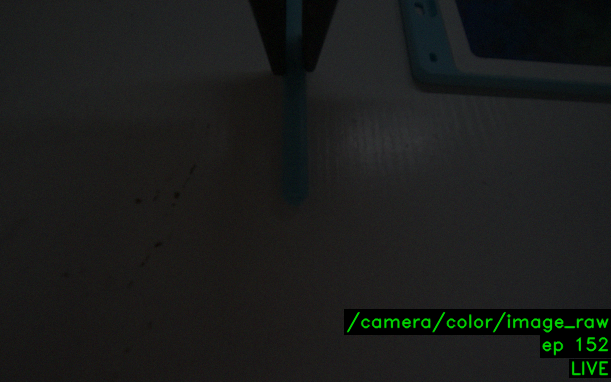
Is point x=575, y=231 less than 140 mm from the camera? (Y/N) Y
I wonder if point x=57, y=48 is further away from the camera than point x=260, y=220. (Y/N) Y
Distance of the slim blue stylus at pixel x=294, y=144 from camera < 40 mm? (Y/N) N
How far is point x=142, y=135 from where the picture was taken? Approximately 88 mm.
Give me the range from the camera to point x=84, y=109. 91 mm or so.
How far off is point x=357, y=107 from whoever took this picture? About 95 mm.
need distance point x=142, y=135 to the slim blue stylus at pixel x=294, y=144 About 57 mm.
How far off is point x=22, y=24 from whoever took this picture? About 104 mm from the camera.
